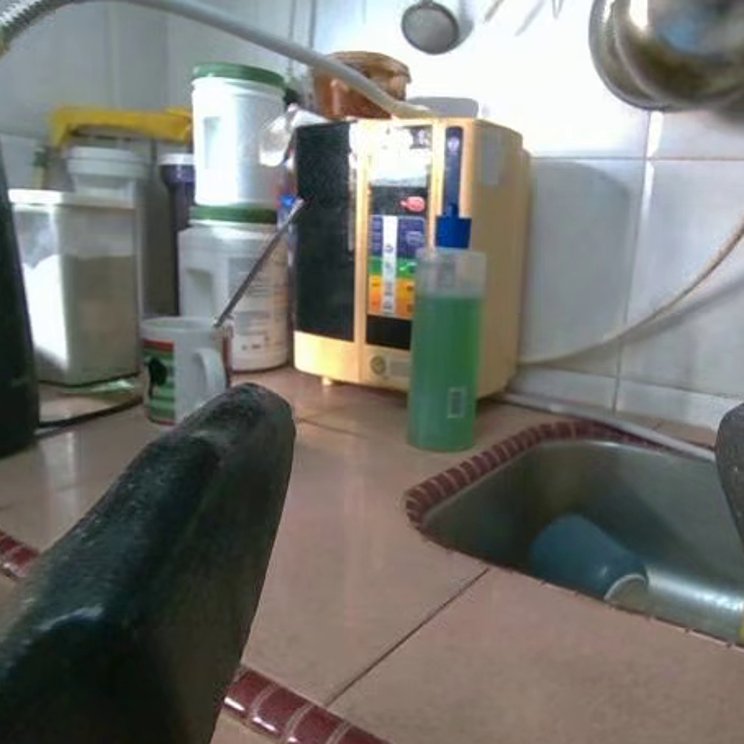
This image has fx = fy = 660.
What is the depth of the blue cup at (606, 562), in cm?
60.8
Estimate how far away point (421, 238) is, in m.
0.647
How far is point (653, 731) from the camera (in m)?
0.262
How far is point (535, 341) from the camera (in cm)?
79.7
